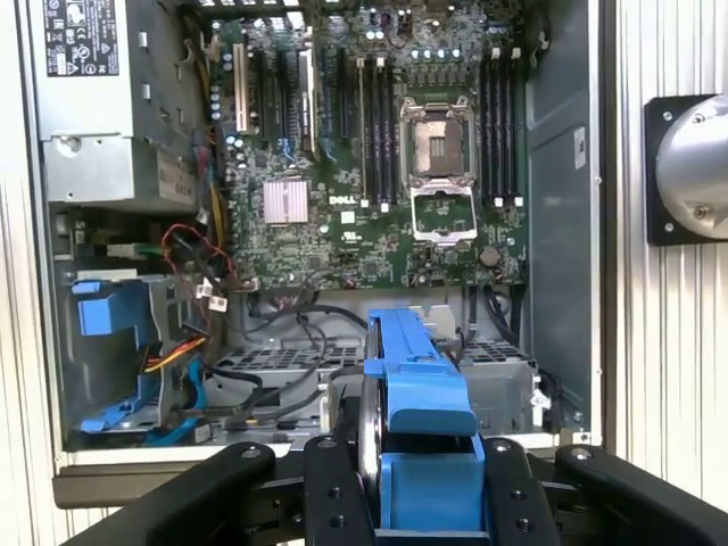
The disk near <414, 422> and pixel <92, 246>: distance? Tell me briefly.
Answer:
About 34.0 centimetres, straight-line.
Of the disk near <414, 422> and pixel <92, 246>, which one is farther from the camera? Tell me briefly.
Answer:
I think pixel <92, 246>.
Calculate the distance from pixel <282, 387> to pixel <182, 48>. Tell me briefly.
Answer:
About 32.1 centimetres apart.
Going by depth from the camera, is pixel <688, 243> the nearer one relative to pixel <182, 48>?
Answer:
No
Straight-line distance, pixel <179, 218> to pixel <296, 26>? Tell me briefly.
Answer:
The distance is about 22.8 centimetres.
